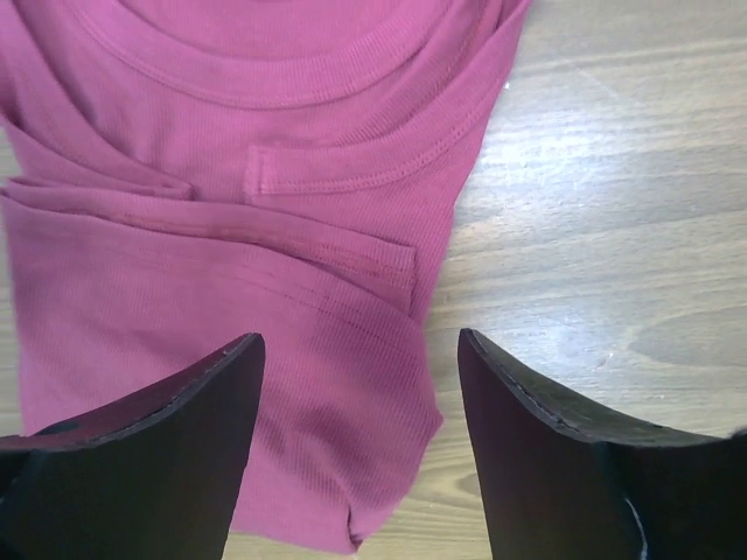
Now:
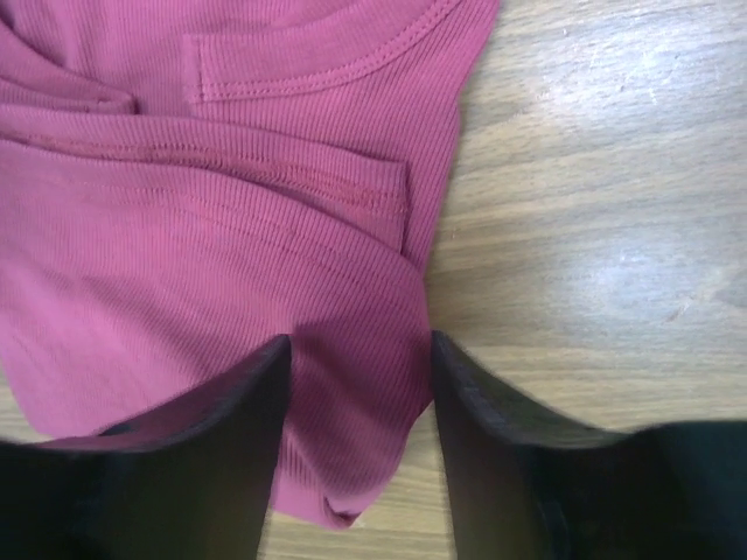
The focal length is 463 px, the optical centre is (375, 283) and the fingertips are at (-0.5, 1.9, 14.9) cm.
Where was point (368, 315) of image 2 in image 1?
[386, 363]
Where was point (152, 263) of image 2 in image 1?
[200, 320]
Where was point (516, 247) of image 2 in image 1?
[491, 311]
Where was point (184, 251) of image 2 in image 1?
[232, 310]
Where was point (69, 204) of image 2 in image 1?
[128, 269]
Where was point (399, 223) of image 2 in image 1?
[409, 292]
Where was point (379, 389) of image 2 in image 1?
[396, 420]
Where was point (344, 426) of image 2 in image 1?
[369, 452]
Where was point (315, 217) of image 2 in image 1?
[345, 285]
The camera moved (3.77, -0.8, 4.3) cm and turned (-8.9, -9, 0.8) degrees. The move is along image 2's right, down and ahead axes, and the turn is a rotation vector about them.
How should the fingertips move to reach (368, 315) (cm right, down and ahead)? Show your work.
Same point in image 1: (386, 363)
Lens distortion: small
Corrected for the turn = (386, 363) rotated by (8.9, 9, -0.8) degrees = (460, 290)
Disparity in x = 460 − 368 = 92 px
Pixels from centre = 460 − 375 = 85 px
Depth = (focal length × move right − pixels from centre × move ahead) / disparity = (463 × 3.77 − 85 × 4.3) / 92 = (1745.51 − 365.5) / 92 = 1380.01 / 92 = 15.0 cm
Right of the camera = (x − centre x) × depth / focal length = (368 − 375) × 15.0 / 463 = -0.2 cm
Down from the camera = (y − centre y) × depth / focal length = (315 − 283) × 15.0 / 463 = 1.0 cm
Offset = (right, down, depth) − fingertips = (-0.2, 1.0, 15.0) − (-0.5, 1.9, 14.9) = (0.3, -0.9, 0.1) cm
Between the fingers? maybe
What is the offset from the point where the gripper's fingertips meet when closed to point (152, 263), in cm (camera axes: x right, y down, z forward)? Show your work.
Same point in image 1: (200, 320)
Lens distortion: small
Corrected for the turn = (200, 320) rotated by (8.9, 9, -0.8) degrees = (279, 250)
Disparity in x = 279 − 152 = 127 px
Pixels from centre = 279 − 375 = -96 px
Depth = (focal length × move right − pixels from centre × move ahead) / disparity = (463 × 3.77 − (-96) × 4.3) / 127 = (1745.51 − (-412.8)) / 127 = 2158.31 / 127 = 17.0 cm
Right of the camera = (x − centre x) × depth / focal length = (152 − 375) × 17.0 / 463 = -8.2 cm
Down from the camera = (y − centre y) × depth / focal length = (263 − 283) × 17.0 / 463 = -0.7 cm
Offset = (right, down, depth) − fingertips = (-8.2, -0.7, 17.0) − (-0.5, 1.9, 14.9) = (-7.7, -2.6, 2.1) cm
Between the fingers? no
